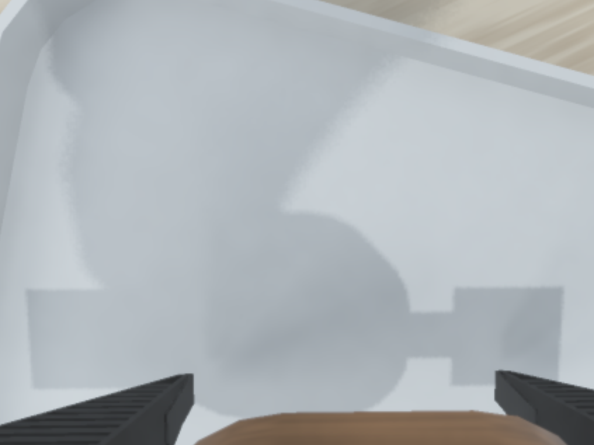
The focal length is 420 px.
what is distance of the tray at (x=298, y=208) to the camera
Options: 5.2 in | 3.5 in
5.2 in
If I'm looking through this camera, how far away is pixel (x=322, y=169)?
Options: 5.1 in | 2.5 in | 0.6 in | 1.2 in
5.1 in
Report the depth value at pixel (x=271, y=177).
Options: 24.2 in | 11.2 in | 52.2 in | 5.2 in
5.2 in
